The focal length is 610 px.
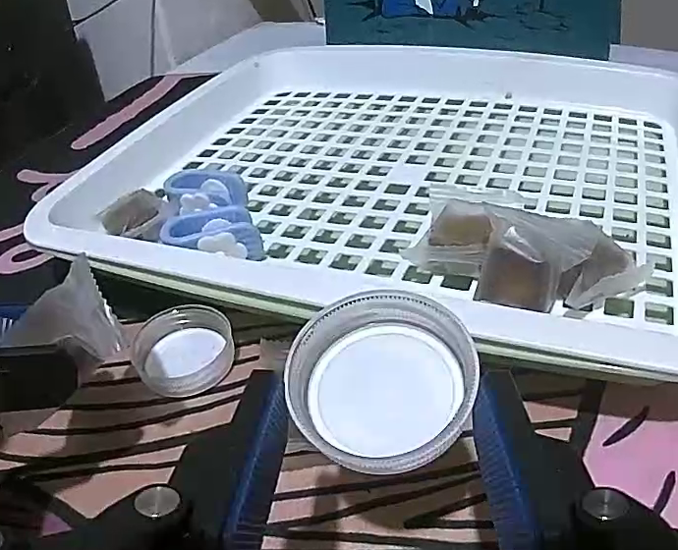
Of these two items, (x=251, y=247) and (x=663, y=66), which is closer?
(x=251, y=247)

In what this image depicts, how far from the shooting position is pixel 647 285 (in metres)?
0.214

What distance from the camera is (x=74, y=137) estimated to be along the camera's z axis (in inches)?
17.35

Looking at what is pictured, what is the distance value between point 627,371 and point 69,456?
0.189 meters

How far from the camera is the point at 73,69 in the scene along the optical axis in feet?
1.905

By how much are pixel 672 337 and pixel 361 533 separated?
108mm

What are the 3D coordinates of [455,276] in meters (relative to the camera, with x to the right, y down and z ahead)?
(0.045, 0.001, 0.232)

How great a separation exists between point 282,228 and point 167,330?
0.073 meters

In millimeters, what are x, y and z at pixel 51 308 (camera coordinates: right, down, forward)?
(-89, 12, 172)

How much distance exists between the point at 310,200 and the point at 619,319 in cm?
15.8

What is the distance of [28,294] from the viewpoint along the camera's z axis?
0.282m

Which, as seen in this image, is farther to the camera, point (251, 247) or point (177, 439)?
point (251, 247)

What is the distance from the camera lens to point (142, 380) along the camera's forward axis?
0.714 feet

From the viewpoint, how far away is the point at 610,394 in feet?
0.623

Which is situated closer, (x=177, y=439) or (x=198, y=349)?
(x=177, y=439)

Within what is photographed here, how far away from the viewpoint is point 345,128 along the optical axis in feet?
1.175

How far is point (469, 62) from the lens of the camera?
14.60 inches

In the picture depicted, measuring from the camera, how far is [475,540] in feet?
0.518

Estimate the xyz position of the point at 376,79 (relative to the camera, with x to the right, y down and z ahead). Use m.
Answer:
(0.025, -0.135, 0.401)

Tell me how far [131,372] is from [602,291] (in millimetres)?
181

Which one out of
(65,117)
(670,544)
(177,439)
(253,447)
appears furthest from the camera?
(65,117)

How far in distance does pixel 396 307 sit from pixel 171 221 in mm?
149

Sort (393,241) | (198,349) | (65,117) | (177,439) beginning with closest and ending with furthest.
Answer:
(177,439) → (198,349) → (393,241) → (65,117)
